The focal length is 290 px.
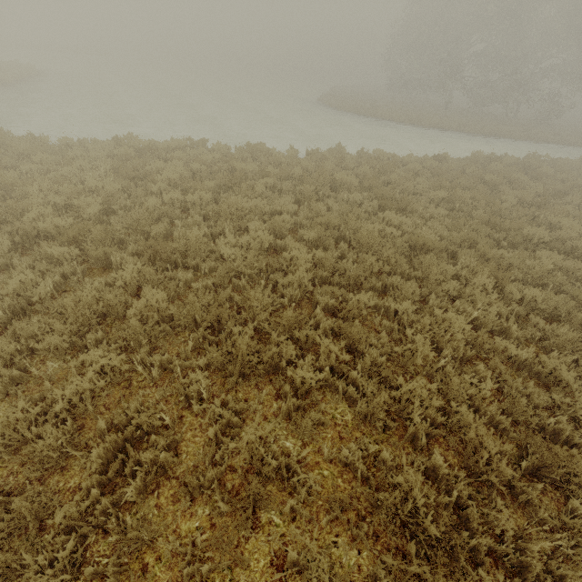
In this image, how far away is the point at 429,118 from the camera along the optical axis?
1043 inches

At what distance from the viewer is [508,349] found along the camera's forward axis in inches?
187

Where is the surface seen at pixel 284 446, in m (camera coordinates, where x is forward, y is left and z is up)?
(3.53, 0.08, -1.89)

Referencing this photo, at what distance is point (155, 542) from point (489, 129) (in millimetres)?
33367

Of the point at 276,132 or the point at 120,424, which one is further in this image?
the point at 276,132

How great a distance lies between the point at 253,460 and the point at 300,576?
3.52 ft

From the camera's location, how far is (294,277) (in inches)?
214

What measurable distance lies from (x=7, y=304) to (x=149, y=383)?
2678 mm

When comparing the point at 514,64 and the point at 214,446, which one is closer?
the point at 214,446

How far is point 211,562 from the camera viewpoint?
2.70 metres

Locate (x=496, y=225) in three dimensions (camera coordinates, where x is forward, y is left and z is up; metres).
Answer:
(8.64, -6.09, 1.93)

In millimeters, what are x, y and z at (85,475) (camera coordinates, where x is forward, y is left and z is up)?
(2895, 2049, -1832)

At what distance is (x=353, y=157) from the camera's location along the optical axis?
1338cm

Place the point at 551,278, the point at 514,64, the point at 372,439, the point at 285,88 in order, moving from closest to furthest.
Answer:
the point at 372,439
the point at 551,278
the point at 514,64
the point at 285,88

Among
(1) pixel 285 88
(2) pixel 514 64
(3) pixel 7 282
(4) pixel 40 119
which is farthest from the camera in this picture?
(1) pixel 285 88

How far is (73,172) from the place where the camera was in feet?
28.6

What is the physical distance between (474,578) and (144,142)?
13.7 m

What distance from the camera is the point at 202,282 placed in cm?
548

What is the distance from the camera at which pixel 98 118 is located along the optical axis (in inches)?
669

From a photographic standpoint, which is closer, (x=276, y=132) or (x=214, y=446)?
(x=214, y=446)

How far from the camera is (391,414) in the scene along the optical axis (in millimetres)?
4031
